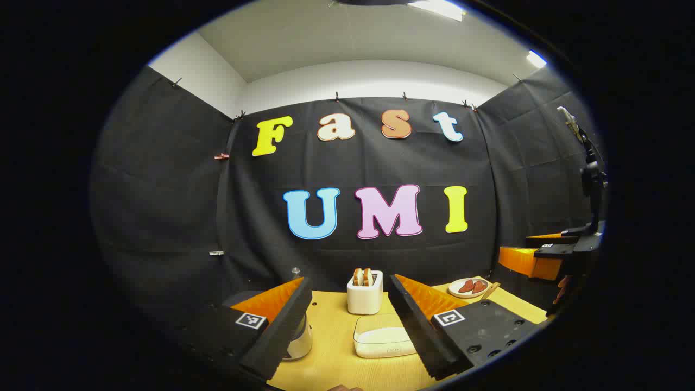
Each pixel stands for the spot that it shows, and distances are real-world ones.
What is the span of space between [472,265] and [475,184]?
555mm

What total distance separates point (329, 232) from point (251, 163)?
760 millimetres

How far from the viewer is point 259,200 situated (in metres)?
1.006

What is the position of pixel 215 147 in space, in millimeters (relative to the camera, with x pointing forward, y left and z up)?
(959, 968, 415)

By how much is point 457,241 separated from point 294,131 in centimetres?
130.2

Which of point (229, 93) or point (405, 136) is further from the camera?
point (229, 93)

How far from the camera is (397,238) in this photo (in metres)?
0.885

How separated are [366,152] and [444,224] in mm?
645

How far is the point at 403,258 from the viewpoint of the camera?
862mm

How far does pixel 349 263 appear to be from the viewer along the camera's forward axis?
0.907m

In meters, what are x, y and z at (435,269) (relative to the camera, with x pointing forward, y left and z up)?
(0.814, -0.505, -0.469)

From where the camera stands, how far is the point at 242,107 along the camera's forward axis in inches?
48.24

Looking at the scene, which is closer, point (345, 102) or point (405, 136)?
point (405, 136)

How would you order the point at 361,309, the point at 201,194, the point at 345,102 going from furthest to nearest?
1. the point at 345,102
2. the point at 201,194
3. the point at 361,309

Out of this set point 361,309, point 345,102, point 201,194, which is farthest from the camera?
point 345,102

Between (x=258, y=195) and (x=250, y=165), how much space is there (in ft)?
0.843

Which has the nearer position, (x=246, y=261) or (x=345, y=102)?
(x=246, y=261)

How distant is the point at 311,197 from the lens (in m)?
0.985

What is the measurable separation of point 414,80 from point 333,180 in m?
1.223

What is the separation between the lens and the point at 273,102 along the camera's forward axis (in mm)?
1200

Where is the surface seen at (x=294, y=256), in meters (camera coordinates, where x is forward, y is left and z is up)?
(0.930, 0.308, -0.393)

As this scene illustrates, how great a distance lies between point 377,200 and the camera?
934 millimetres

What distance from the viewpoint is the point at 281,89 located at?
4.041 ft
